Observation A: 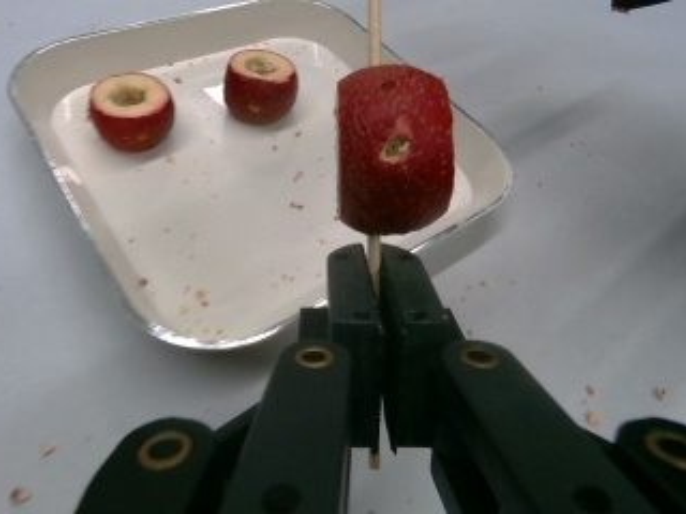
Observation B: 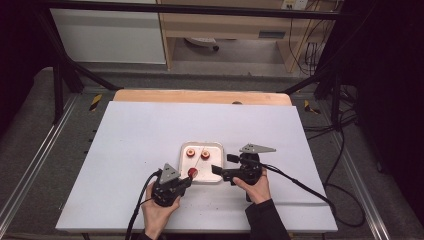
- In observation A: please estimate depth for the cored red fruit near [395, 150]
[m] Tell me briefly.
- Looks like 0.071 meters.
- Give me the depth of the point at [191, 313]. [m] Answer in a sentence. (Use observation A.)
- That's 0.140 meters.
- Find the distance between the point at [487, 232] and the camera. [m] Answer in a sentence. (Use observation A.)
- It's about 0.186 meters away.
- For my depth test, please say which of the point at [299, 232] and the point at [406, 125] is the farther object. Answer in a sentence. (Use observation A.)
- The point at [299, 232] is more distant.
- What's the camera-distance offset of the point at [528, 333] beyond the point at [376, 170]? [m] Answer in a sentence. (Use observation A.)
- The point at [528, 333] is 0.090 meters farther back.
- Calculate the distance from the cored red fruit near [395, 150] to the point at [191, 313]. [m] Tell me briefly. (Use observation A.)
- Roughly 0.094 meters.
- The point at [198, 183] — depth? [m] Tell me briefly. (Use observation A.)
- Somewhere near 0.169 meters.
